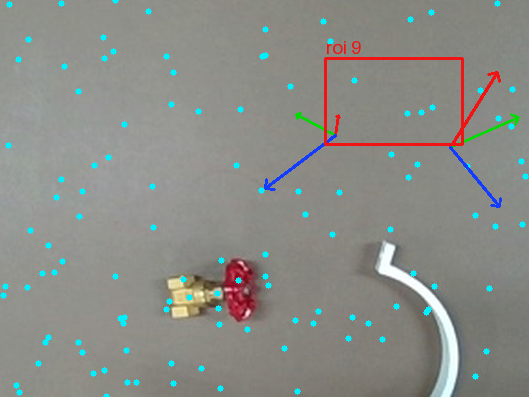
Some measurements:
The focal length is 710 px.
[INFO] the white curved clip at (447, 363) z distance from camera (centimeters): 59.1
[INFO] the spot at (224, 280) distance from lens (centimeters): 61.6
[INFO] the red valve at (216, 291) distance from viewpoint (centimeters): 59.3
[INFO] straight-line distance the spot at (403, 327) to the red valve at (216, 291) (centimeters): 16.5
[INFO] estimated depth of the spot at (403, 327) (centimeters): 61.2
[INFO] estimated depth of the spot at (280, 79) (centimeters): 61.8
